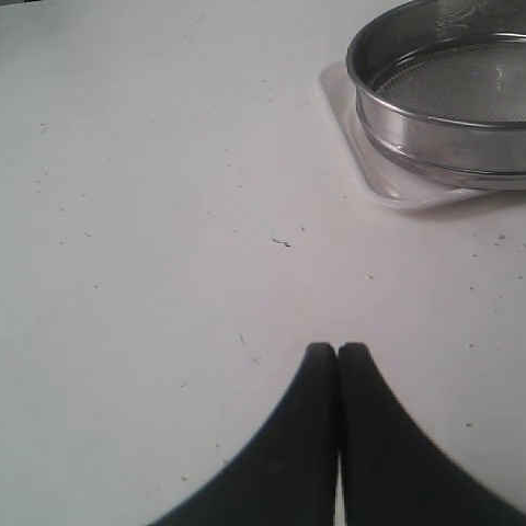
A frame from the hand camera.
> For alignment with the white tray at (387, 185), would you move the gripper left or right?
The white tray at (387, 185)? right.
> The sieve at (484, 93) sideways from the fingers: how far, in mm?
116 millimeters right, more or less.
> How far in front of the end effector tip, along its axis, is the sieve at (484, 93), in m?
Roughly 0.317 meters ahead of the tips.
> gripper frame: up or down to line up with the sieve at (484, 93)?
Go up.
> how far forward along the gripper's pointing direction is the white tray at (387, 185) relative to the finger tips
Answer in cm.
I'd say 24.1 centimeters.
